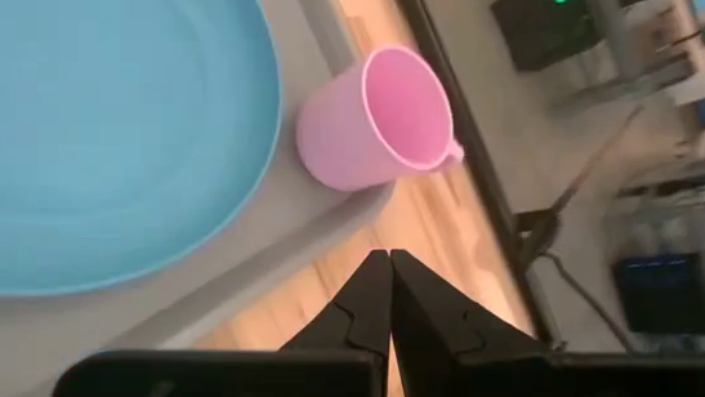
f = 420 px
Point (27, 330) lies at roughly 19.4 cm from the camera.
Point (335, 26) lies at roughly 36.5 cm from the camera.
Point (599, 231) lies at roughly 306.3 cm from the camera.
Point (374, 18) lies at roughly 42.2 cm from the camera.
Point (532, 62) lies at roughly 268.0 cm from the camera.
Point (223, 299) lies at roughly 24.2 cm from the camera.
